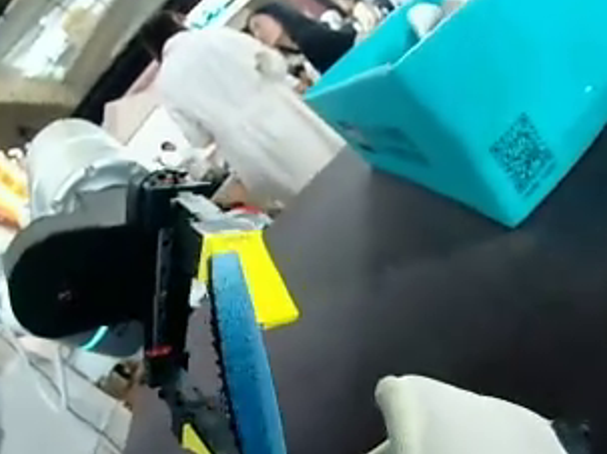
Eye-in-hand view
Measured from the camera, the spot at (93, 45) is 607.7cm away.
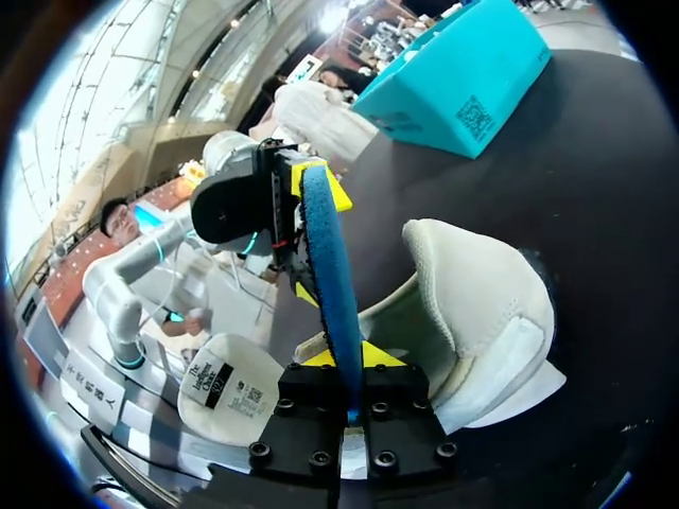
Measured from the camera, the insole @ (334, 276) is 6.7cm away.
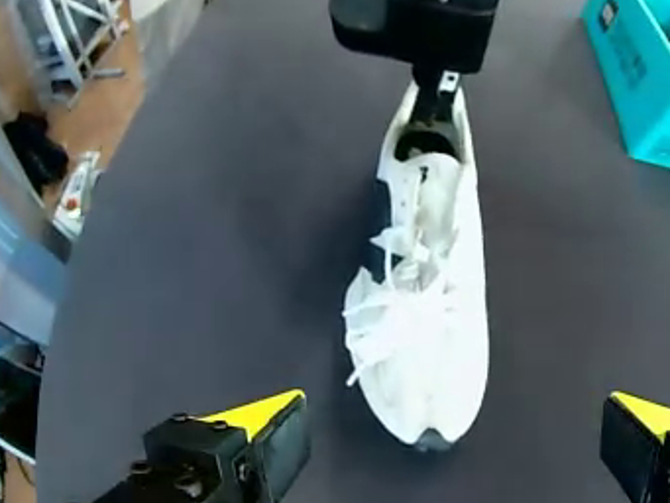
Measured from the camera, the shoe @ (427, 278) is 26.5cm away.
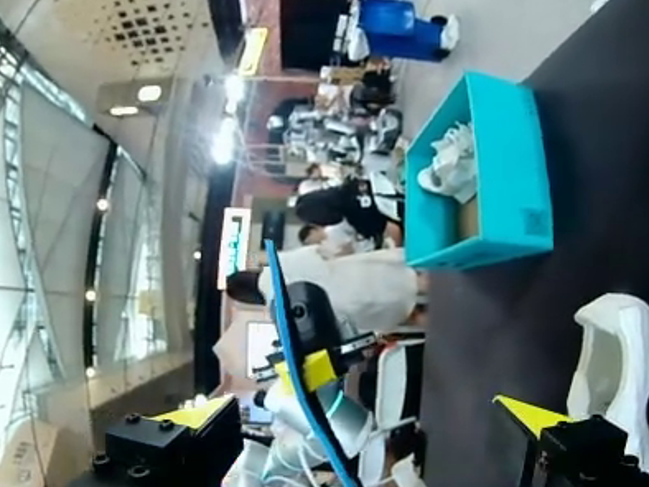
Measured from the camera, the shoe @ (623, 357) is 21.8cm away.
